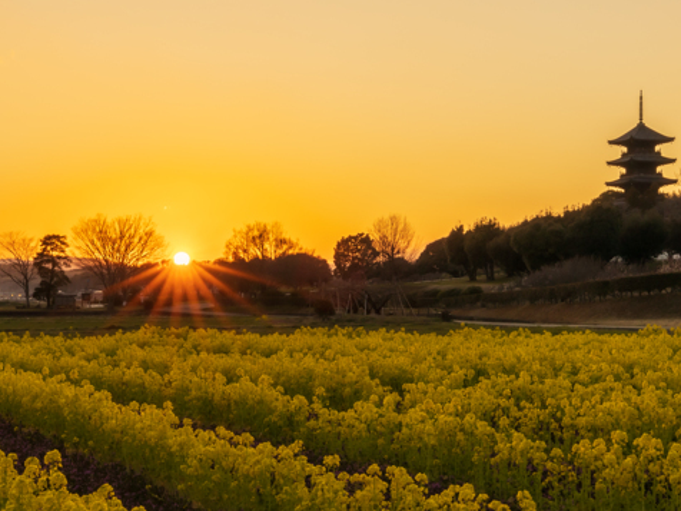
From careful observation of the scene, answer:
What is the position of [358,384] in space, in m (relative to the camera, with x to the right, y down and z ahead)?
(0.32, 2.24, 16.23)

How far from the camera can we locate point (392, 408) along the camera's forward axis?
14.0m

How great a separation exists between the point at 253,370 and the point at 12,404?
172 inches

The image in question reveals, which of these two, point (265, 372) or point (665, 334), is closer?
point (265, 372)

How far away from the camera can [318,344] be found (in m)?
25.1

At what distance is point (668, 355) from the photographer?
751 inches

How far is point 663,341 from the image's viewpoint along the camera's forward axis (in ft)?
73.9

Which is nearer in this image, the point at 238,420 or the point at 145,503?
the point at 145,503

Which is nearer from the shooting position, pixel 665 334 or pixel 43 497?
pixel 43 497

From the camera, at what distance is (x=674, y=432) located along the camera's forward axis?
459 inches

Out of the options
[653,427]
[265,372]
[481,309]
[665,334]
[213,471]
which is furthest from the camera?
[481,309]

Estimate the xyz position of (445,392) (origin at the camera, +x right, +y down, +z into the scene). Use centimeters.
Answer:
(160, 210, 1416)

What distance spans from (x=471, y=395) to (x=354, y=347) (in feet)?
34.5

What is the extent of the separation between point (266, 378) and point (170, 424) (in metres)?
3.94

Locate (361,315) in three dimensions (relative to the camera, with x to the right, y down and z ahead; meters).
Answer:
(1.13, 3.25, 50.13)

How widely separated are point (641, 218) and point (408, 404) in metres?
65.5

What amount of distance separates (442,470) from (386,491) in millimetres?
1976

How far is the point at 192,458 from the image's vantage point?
9709 millimetres

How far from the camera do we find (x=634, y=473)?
30.0 ft

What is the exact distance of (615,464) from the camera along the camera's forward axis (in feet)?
30.2

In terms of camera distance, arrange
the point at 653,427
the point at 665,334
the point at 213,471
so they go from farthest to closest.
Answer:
1. the point at 665,334
2. the point at 653,427
3. the point at 213,471

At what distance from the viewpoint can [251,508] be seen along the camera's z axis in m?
9.42

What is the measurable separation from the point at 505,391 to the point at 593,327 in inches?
1099
